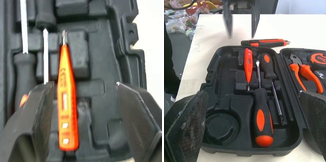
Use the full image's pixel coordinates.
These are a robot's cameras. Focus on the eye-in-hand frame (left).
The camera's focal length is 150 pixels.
<question>the orange tester pen near column 64, row 111 how wide</question>
<answer>19 mm.</answer>
<question>Give an estimate of the overall length of the orange tester pen near column 64, row 111.</question>
<answer>128 mm.</answer>
